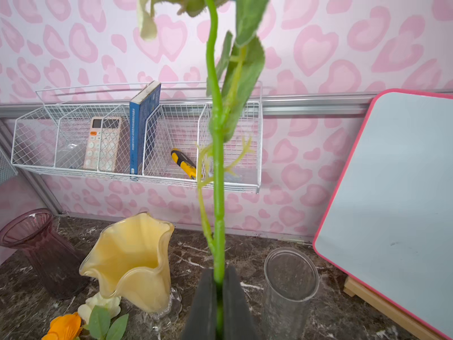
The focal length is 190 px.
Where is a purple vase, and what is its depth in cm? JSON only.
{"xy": [61, 263], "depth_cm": 45.5}
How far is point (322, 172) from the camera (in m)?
0.47
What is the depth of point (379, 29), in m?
0.32
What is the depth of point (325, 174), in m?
0.47
